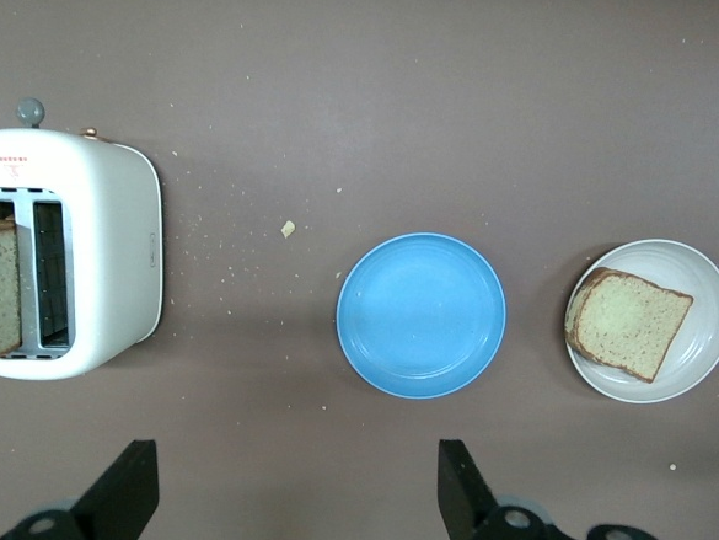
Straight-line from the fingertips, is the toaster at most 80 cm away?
yep
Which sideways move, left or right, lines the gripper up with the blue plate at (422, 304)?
right
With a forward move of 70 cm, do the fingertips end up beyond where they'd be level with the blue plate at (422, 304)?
yep
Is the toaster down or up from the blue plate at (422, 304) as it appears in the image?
up
